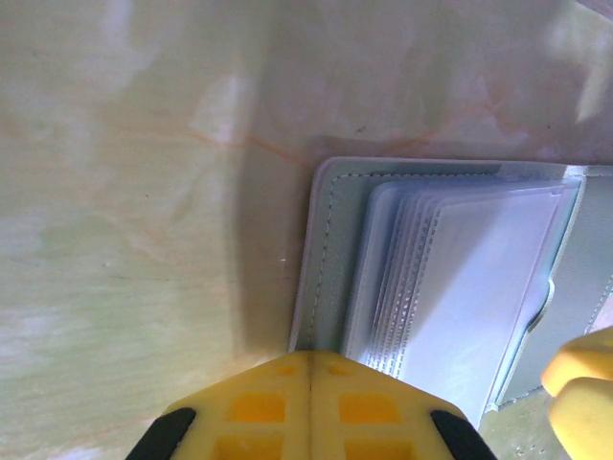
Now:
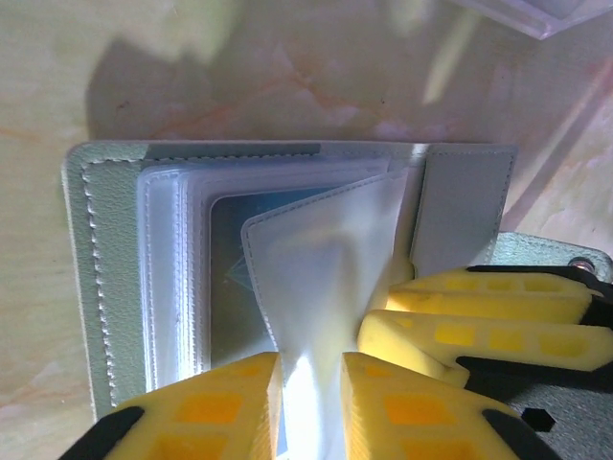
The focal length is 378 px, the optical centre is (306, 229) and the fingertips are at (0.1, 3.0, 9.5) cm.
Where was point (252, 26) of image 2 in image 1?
[465, 58]
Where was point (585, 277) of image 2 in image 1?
out of view
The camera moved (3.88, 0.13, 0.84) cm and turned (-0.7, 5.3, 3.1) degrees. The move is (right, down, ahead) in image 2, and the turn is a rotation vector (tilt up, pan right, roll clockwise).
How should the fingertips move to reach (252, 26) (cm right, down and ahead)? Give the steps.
In image 1: (465, 58)
Lens distortion: small
Without the rotation = (465, 58) rotated by (0.7, -5.3, -3.1) degrees = (417, 51)
Parallax in x = 417 - 252 = 165 px
Pixels from centre = 417 - 306 = 111 px
Depth = (focal length * move right - pixels from centre * move ahead) / parallax = (378 * 3.88 - 111 * 0.84) / 165 = (1466.64 - 93.24) / 165 = 1373.4 / 165 = 8.3 cm
Right of the camera = (x - centre x) * depth / focal length = (252 - 306) * 8.3 / 378 = -1.2 cm
Down from the camera = (y - centre y) * depth / focal length = (26 - 229) * 8.3 / 378 = -4.5 cm
Offset = (right, down, depth) - fingertips = (-1.2, -4.5, 8.3) - (0.1, 3.0, 9.5) = (-1.3, -7.5, -1.2) cm
Between the fingers? no
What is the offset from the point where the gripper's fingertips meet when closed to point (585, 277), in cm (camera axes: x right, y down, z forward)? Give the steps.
In image 1: out of view, so can't triangulate
Depth: about 11.8 cm
Right of the camera = (x - centre x) * depth / focal length = (585 - 306) * 11.8 / 378 = 8.7 cm
Down from the camera = (y - centre y) * depth / focal length = (277 - 229) * 11.8 / 378 = 1.5 cm
Offset = (right, down, depth) - fingertips = (8.7, 1.5, 11.8) - (0.1, 3.0, 9.5) = (8.6, -1.5, 2.3) cm
Between the fingers? no
